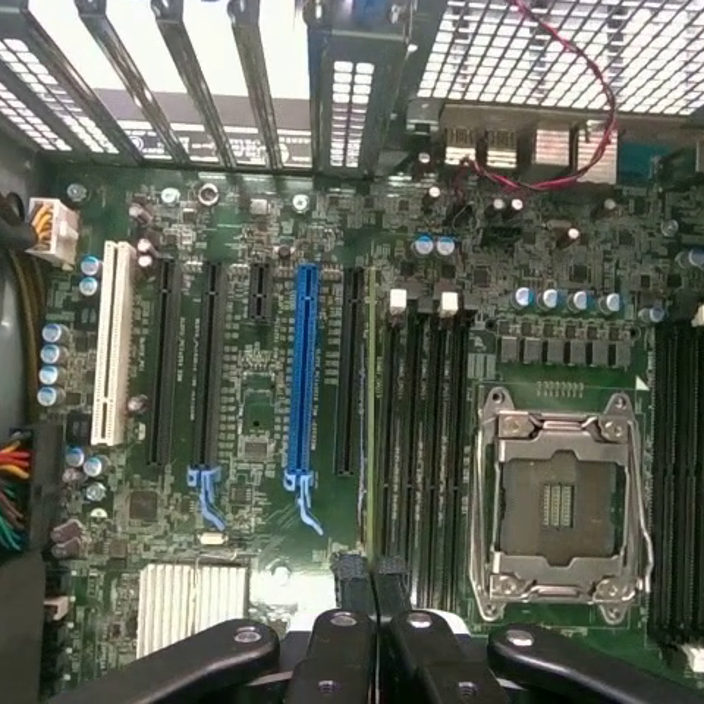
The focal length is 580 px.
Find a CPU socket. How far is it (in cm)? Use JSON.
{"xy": [558, 527], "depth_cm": 25.5}
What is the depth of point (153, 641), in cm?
24.1
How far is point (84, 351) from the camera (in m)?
0.254
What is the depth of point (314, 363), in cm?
25.4
